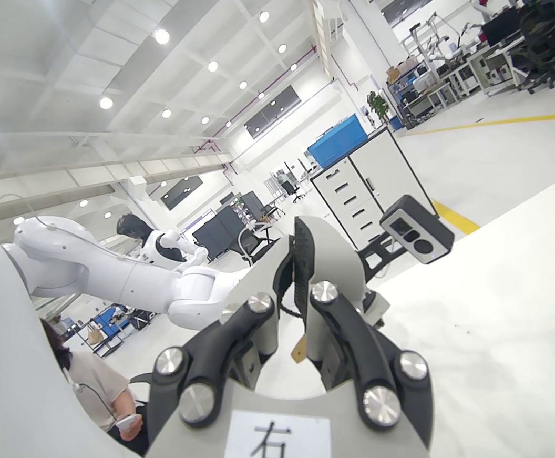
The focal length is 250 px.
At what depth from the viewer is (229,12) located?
13.620 feet

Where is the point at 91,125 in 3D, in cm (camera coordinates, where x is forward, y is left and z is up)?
(431.3, 325.2, 182.7)

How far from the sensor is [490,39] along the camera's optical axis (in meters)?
4.03

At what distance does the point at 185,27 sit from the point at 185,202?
4036mm

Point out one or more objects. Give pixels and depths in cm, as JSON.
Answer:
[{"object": "blue box", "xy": [337, 143], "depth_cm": 185.1}, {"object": "white drawer cabinet", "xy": [356, 194], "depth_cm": 210.7}]

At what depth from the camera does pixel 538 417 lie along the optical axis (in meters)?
0.21

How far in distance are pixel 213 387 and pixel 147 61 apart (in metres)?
5.11

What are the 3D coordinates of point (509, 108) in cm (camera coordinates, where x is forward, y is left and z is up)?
(339.0, -339.2, 176.1)

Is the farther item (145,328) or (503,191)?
(145,328)

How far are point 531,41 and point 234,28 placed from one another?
4.71 metres

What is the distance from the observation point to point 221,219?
12.785ft

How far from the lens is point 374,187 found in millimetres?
2078

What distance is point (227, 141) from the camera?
7023 mm

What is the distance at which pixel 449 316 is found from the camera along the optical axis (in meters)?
0.39

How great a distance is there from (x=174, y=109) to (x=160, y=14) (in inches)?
90.23

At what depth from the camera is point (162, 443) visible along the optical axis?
0.06 m

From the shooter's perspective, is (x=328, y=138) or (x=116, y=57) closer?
(x=328, y=138)

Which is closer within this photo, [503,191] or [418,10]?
[503,191]
